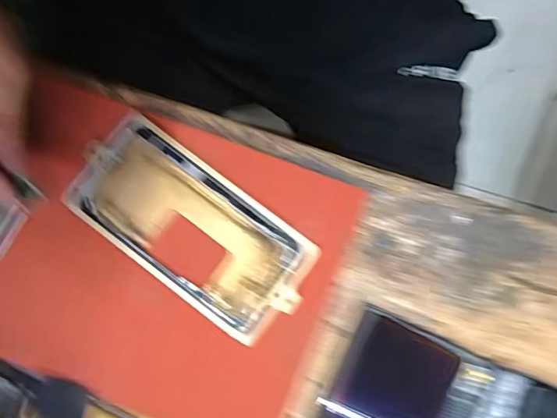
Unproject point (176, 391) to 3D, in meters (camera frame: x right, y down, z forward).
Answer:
(-0.072, 0.130, 0.330)

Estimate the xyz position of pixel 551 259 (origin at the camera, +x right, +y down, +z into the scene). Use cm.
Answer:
(19.6, 3.6, 33.4)

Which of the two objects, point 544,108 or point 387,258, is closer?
point 387,258

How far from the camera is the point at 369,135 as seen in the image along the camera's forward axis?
1.579ft

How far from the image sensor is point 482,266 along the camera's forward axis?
13.16 inches

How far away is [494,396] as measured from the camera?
0.314 meters

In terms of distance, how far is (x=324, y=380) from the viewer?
1.081 ft

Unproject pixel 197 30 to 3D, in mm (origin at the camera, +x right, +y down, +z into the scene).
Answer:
(-80, -177, 461)

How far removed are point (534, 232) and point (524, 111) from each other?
0.847 metres

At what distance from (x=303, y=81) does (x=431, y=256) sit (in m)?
0.242

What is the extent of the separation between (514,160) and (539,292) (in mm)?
814

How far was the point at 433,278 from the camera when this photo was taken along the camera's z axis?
1.103 feet

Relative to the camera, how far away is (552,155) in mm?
1030

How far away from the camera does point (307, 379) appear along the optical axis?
0.330m

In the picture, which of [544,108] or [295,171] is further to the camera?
[544,108]

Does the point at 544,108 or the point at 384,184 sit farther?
the point at 544,108

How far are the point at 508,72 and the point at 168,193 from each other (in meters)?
1.019

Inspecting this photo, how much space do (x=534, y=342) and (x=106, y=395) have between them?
30.6 cm

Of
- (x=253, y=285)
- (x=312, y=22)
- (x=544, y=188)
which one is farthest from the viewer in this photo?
(x=544, y=188)

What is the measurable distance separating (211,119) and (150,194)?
7.2 cm

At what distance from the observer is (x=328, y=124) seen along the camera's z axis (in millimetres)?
491

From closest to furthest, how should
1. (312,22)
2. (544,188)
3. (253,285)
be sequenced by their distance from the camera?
1. (253,285)
2. (312,22)
3. (544,188)

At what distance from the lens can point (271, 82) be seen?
1.602 ft
